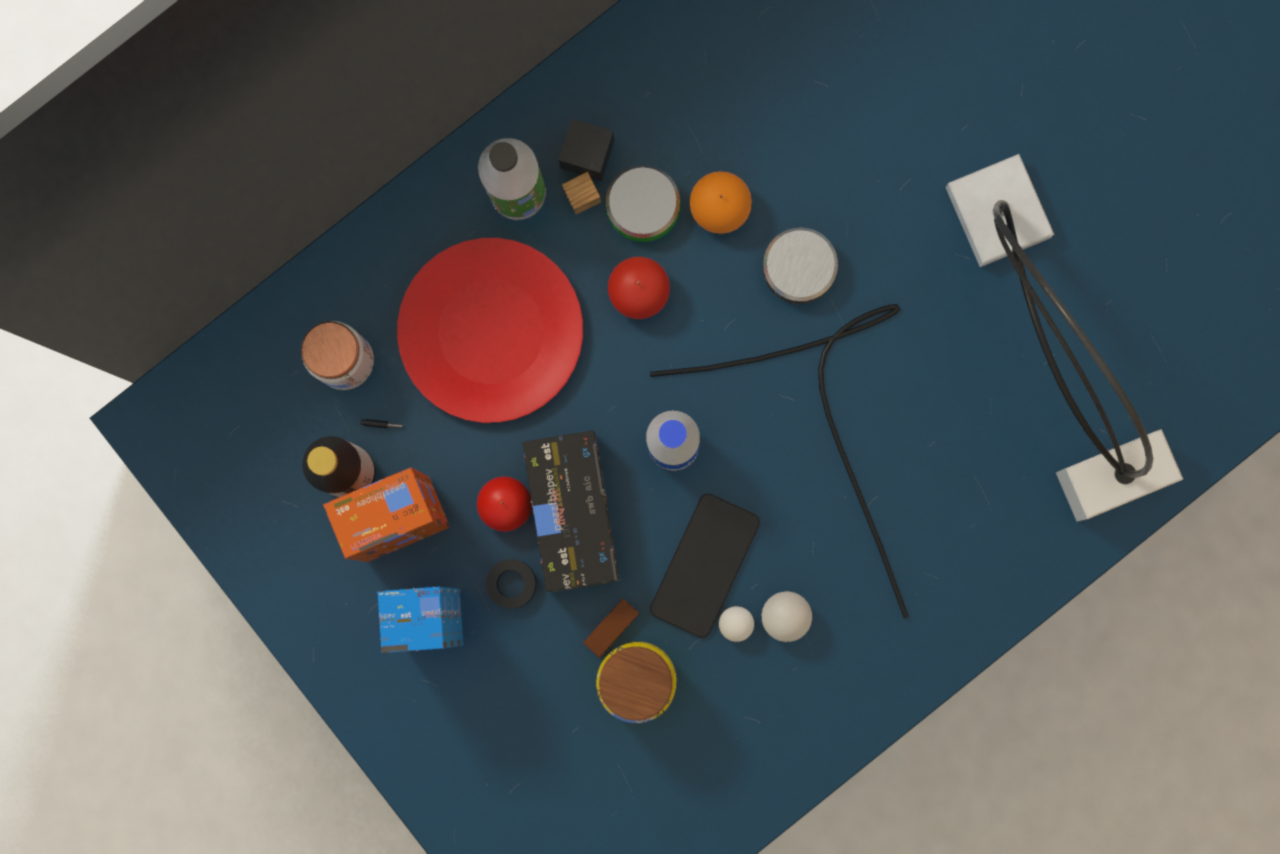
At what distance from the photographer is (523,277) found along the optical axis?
2.523m

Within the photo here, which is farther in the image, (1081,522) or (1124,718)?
(1124,718)

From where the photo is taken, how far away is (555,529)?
7.987 ft

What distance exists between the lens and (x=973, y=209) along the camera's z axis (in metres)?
2.497

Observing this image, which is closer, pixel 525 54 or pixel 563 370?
pixel 563 370

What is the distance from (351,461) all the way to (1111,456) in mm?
832

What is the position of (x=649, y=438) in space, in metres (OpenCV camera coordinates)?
(0.010, 0.013, 2.393)

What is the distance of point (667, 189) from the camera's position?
8.205 feet

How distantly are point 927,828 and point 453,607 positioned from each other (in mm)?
1043

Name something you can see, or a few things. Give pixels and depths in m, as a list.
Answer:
- bottle [512,178]: 2.370 m

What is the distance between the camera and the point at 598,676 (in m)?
2.382

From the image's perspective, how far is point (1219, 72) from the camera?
253.4 centimetres

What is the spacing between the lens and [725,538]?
98.13 inches

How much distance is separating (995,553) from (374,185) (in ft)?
3.564

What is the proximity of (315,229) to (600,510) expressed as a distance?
832mm

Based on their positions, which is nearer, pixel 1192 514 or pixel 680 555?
pixel 680 555

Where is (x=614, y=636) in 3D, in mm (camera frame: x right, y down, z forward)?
(-29, 238, 2476)

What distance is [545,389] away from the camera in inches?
98.57
